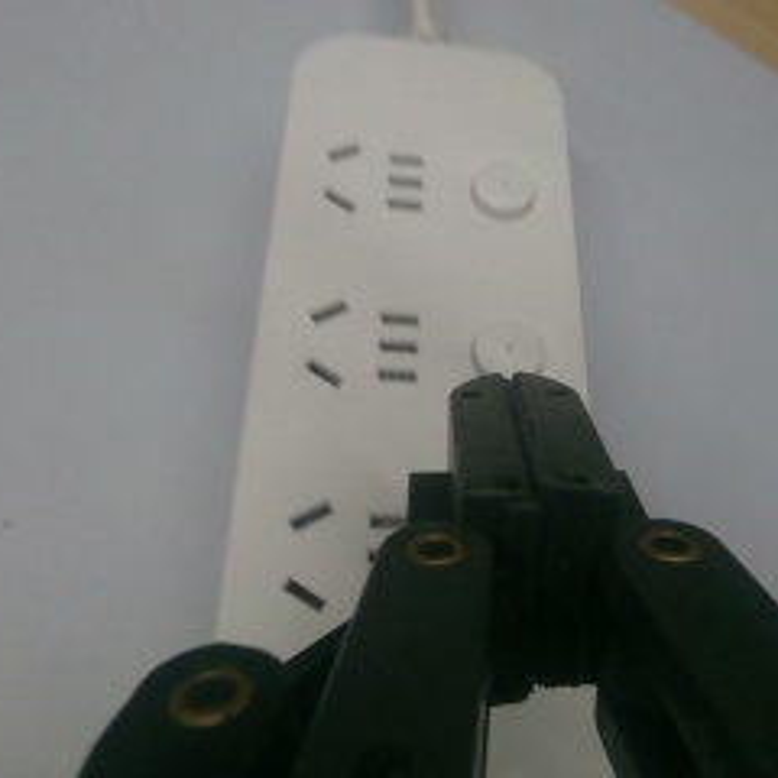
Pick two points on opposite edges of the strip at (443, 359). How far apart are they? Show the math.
True span ≈ 6.6 cm
Edges: (258, 335), (585, 379)
Span in the image = √((585 − 258)² + (379 − 335)²) = 330 px
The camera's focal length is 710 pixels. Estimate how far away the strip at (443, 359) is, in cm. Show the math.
Distance from the camera = focal length × true span ÷ span in the image = 710 × 6.6 ÷ 330 = 14.2 cm
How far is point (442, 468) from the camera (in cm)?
13.1
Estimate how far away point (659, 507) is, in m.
0.17
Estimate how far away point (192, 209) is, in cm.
18.6
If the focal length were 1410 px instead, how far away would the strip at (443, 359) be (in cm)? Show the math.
Distance from the camera = focal length × true span ÷ span in the image = 1410 × 6.6 ÷ 330 = 28.2 cm
